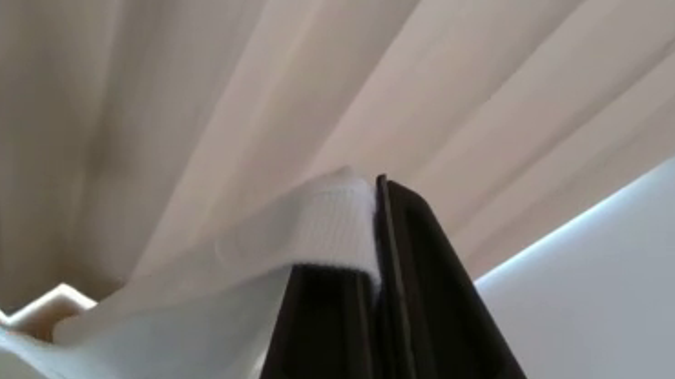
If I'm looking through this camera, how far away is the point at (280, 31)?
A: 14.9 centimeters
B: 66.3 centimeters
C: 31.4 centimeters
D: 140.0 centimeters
B
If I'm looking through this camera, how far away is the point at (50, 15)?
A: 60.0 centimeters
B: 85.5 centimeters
A
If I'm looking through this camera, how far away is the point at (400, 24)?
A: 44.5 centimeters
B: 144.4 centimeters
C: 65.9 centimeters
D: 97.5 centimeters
C
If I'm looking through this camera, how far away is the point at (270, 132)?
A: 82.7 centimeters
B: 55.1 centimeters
A
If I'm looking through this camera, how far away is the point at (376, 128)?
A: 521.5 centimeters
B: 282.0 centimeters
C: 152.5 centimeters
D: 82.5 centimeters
D
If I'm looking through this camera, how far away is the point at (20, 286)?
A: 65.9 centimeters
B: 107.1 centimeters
B
